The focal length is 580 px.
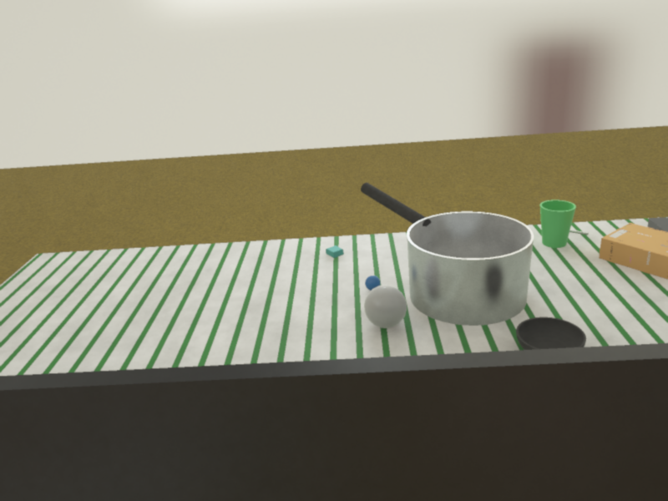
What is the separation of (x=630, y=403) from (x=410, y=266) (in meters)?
0.508

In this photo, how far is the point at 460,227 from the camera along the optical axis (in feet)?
3.400

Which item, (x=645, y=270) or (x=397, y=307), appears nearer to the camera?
(x=397, y=307)

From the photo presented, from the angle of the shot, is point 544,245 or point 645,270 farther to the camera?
point 544,245

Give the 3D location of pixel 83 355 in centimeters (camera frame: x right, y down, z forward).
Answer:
(-39.0, 16.3, 89.6)

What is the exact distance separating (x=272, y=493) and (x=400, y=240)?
77.4 cm

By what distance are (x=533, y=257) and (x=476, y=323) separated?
0.279 meters

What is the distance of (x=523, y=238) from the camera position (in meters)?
0.957

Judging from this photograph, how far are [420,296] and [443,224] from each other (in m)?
0.167

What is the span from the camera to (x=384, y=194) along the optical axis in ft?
3.549

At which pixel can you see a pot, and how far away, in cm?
(463, 279), 86.5 cm

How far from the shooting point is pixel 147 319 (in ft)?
3.233

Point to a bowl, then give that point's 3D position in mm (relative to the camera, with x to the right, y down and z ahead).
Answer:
[549,334], at (316, 123, 843)

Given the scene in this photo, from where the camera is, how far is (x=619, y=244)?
103.7cm

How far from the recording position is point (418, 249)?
2.943 ft

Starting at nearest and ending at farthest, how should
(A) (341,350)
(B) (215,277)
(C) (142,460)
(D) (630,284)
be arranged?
1. (C) (142,460)
2. (A) (341,350)
3. (D) (630,284)
4. (B) (215,277)

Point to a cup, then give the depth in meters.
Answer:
(556, 222), 1.104 meters

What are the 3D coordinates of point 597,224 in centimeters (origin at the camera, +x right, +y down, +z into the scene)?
(56.0, -5.6, 122.5)

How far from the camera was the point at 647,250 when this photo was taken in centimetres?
99.9

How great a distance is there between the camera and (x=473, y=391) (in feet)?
1.498

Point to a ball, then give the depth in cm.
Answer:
(385,306), 86.9 cm
